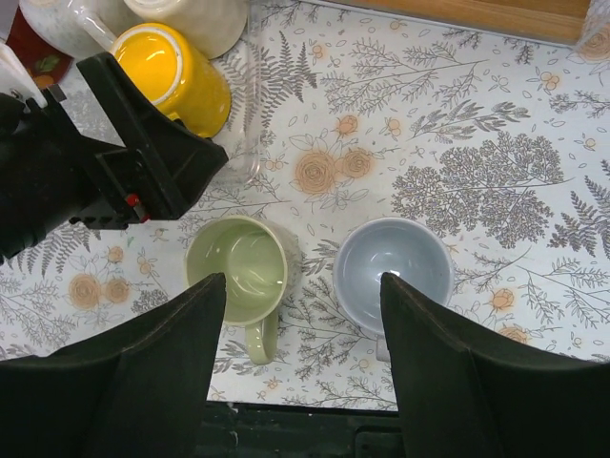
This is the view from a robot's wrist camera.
Input: Which side of the image, right or left, is nearer to the cream mug near (213, 24)?
Output: Left.
Input: Reading the image from its left edge, does the green mug near (254, 252) come later than the white speckled mug near (81, 28)?
Output: Yes.
Input: Numbering them 1 and 2 from the right in this photo, which gets number 1, the cream mug near (213, 24) or the white speckled mug near (81, 28)?
Output: The cream mug.
Input: From the camera's perspective, if the gripper moves sideways to knock the green mug near (254, 252) aside, is the gripper side closest to the green mug near (254, 252) its right or left?
Output: Left.
Input: In pixel coordinates where y counts downward from the top row, which of the green mug near (254, 252) or the cream mug near (213, 24) has the larger y value?
Output: The green mug.
